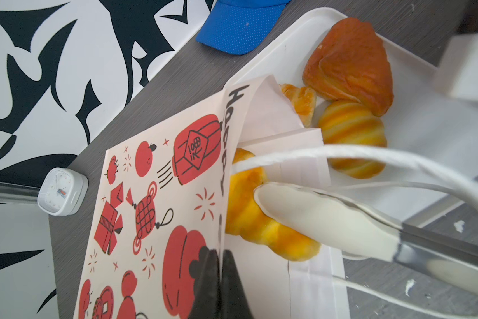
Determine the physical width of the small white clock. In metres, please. 0.098
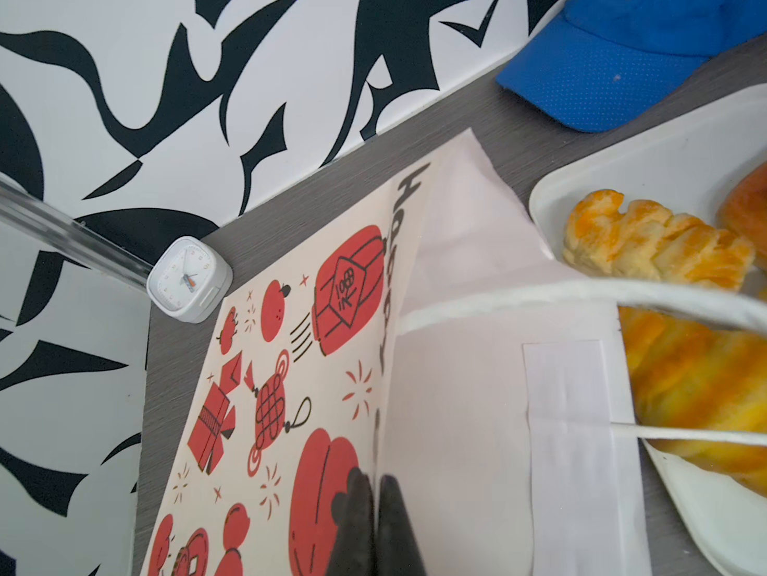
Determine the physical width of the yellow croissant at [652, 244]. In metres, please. 0.052
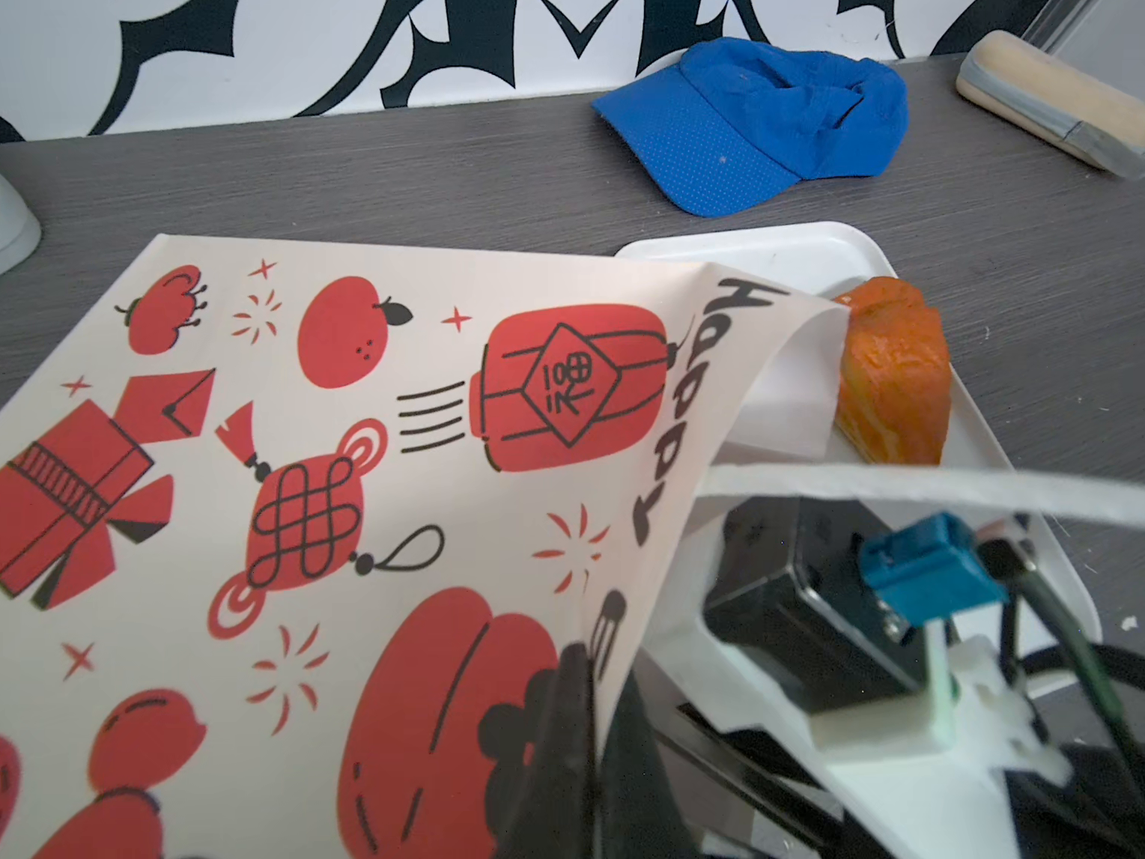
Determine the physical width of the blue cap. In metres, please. 0.140
